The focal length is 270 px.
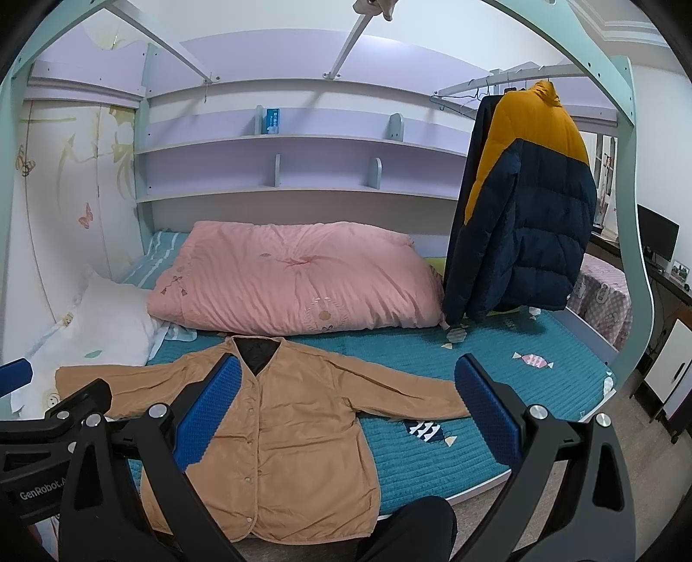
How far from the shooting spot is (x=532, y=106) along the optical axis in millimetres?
491

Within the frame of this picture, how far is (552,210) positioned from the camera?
2.132 ft

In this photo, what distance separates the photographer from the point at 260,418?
545 mm

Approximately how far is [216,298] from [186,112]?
3.316 ft

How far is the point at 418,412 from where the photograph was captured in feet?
1.93

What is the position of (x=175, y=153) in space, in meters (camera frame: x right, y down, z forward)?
(-0.855, -0.644, 1.035)

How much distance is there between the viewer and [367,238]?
980mm

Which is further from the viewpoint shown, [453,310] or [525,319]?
[525,319]

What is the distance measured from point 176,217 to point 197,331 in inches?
30.35

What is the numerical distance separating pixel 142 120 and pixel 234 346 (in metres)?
1.25

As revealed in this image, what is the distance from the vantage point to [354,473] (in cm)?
43.4

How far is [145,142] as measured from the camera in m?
0.97

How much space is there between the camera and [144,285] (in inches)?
33.47

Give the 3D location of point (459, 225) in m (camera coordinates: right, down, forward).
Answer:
(0.370, -0.181, 0.795)

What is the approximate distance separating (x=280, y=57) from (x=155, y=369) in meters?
1.39

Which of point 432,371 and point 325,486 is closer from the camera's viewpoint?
point 325,486

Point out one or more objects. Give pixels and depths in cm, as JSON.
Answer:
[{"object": "jacket", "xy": [281, 432], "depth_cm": 51.1}]

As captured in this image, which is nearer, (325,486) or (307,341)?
(325,486)
